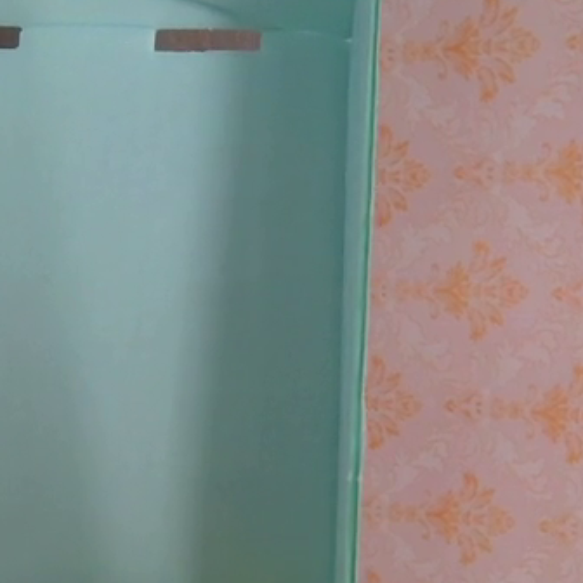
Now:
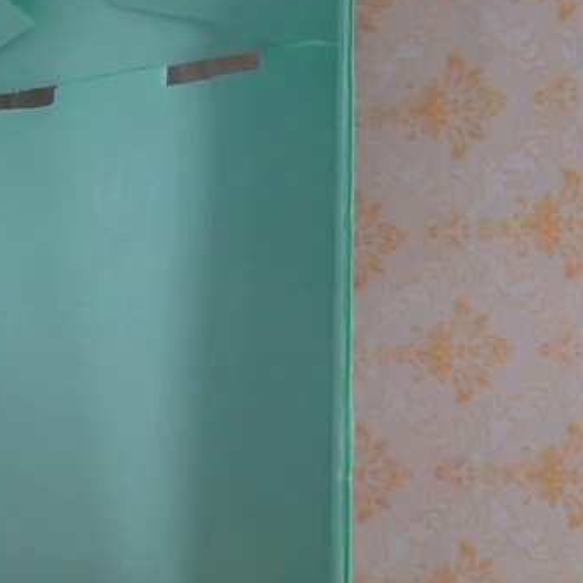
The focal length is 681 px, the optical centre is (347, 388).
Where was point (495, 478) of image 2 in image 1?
[502, 412]
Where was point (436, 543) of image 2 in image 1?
[442, 471]
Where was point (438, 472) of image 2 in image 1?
[448, 405]
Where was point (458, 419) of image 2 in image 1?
[471, 355]
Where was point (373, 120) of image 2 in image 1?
[406, 56]
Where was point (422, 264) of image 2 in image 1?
[445, 204]
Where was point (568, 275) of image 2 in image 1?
out of view
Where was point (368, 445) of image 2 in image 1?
[383, 376]
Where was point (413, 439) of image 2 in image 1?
[426, 373]
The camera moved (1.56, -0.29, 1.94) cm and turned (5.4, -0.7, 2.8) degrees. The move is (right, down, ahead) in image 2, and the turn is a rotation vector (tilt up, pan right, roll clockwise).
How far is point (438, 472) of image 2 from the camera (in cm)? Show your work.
In image 1: (448, 405)
Lens distortion: small
Without the rotation = (448, 405) rotated by (-5.4, 0.7, -2.8) degrees = (459, 464)
Parallax in x = 459 - 438 = 21 px
Pixels from centre = 459 - 347 = 112 px
Depth = (focal length * move right - pixels from centre * move ahead) / parallax = (681 * 1.56 - 112 * 1.94) / 21 = (1062.36 - 217.28) / 21 = 845.08 / 21 = 40.2 cm
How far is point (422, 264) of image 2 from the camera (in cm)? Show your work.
In image 1: (445, 204)
Lens distortion: small
Without the rotation = (445, 204) rotated by (-5.4, 0.7, -2.8) degrees = (444, 266)
Parallax in x = 444 - 422 = 22 px
Pixels from centre = 444 - 347 = 97 px
Depth = (focal length * move right - pixels from centre * move ahead) / parallax = (681 * 1.56 - 97 * 1.94) / 22 = (1062.36 - 188.18) / 22 = 874.18 / 22 = 39.7 cm
